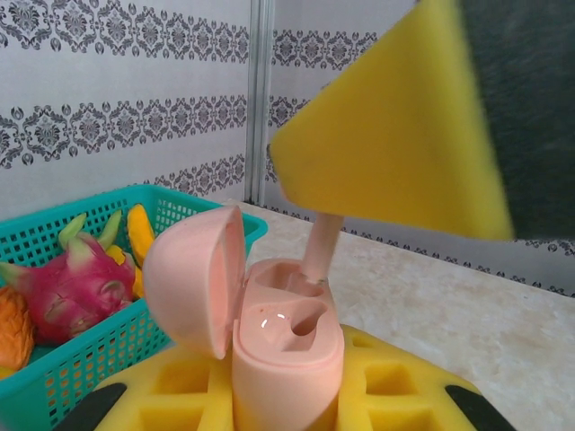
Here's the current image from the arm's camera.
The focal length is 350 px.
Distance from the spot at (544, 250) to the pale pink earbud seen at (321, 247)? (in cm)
About 71.0 cm.
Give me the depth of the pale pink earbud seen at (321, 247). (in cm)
About 8.3 cm.
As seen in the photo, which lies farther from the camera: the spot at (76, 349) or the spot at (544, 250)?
The spot at (544, 250).
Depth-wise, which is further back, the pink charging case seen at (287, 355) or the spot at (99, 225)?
The spot at (99, 225).
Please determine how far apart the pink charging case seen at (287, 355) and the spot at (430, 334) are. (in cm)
About 45.5 cm.
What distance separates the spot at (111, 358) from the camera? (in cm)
About 31.9 cm.
